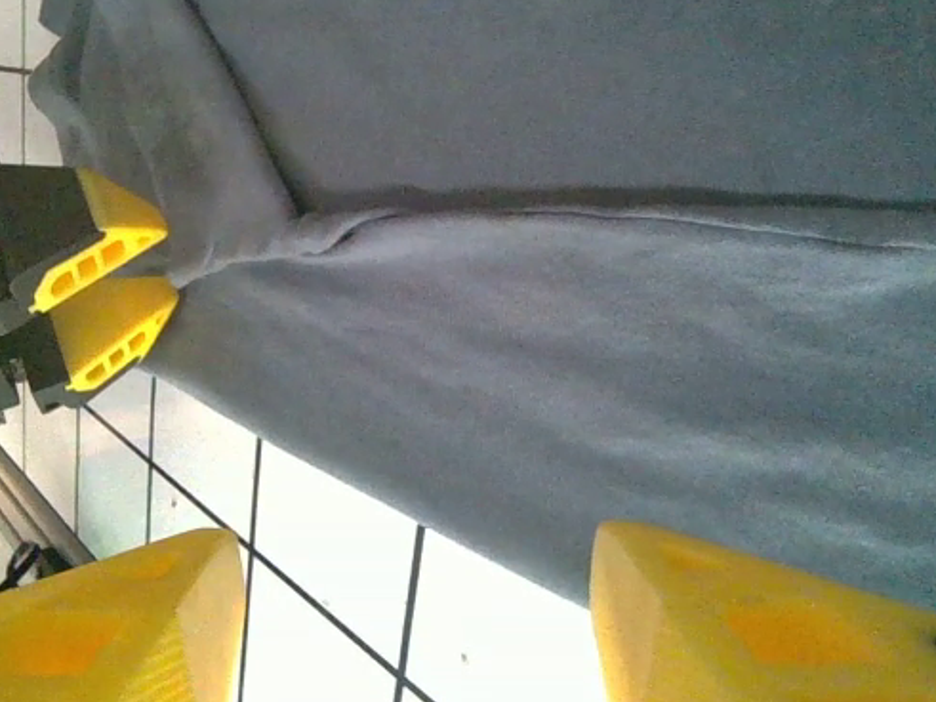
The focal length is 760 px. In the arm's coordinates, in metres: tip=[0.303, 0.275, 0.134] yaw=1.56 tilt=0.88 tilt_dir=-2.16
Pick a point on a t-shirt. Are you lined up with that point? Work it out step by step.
T-shirt: pixel (649, 50)
Spot straight below the gripper: (774, 416)
Gap right in the image ≈ -0.028 m
Gap up in the image ≈ 0.090 m
Image right, in the arm's axes = (cos(yaw), sin(yaw)) = (cos(1.56), sin(1.56)) = (0.011, 1.000)
Image up, in the arm's axes = (-sin(yaw), cos(yaw)) = (-1.000, 0.011)
Move = gap right × image right + gap up × image up = -0.028 × (0.011, 1.000) + 0.090 × (-1.000, 0.011) = (-0.090, -0.027) m
Goal = tip + move = (0.303, 0.275) + (-0.090, -0.027) = (0.213, 0.248) m
Length of the move = √((-0.090)² + (-0.027)²) = 0.094 m
Lined up (within 0.02 m)? 0.094 ≥ 0.02, so no
